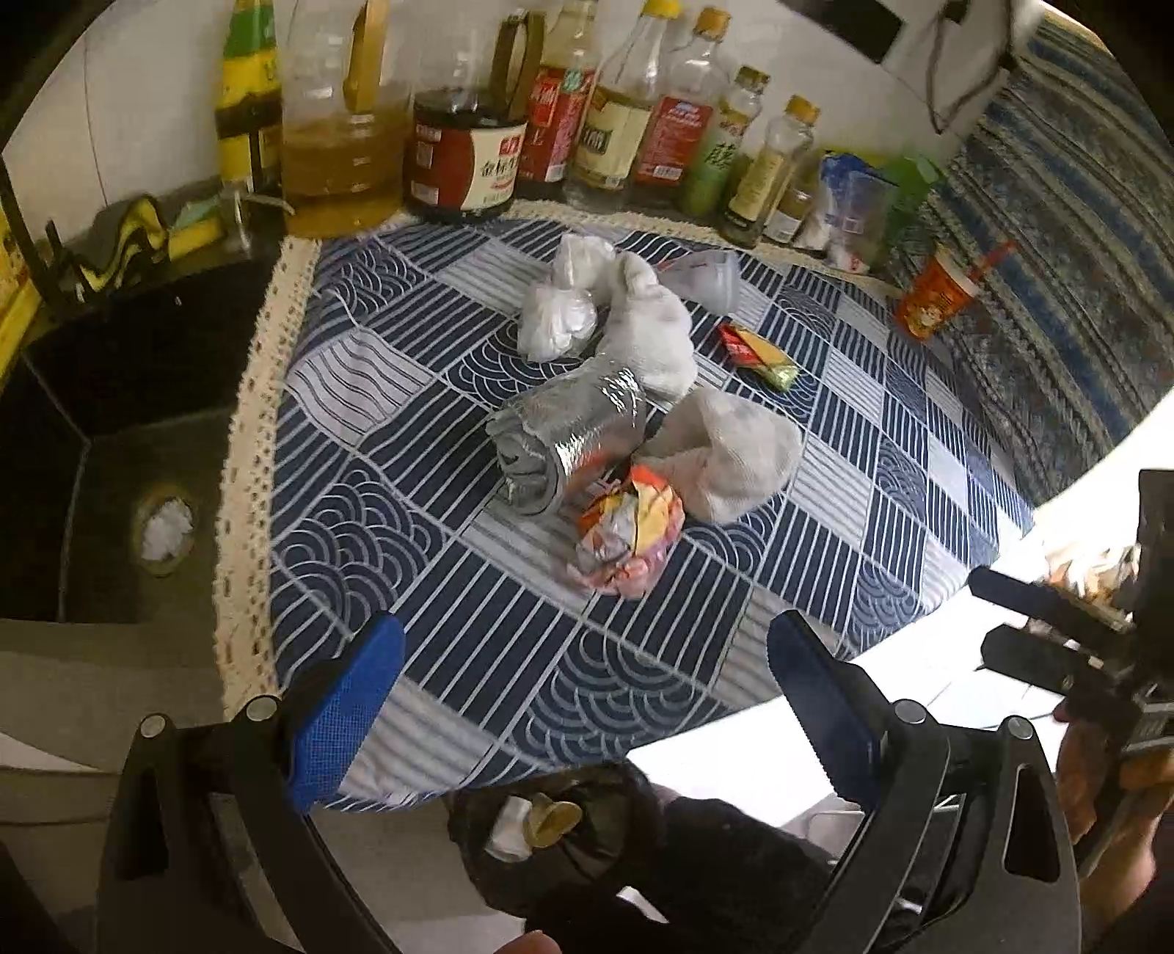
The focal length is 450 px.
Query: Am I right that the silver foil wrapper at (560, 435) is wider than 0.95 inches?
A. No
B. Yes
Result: B.
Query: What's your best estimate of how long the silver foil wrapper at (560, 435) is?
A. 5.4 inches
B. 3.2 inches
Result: B.
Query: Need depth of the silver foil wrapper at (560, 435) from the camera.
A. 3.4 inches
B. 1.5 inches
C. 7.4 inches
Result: C.
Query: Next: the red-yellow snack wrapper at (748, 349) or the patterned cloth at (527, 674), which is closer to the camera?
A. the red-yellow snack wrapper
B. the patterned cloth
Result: B.
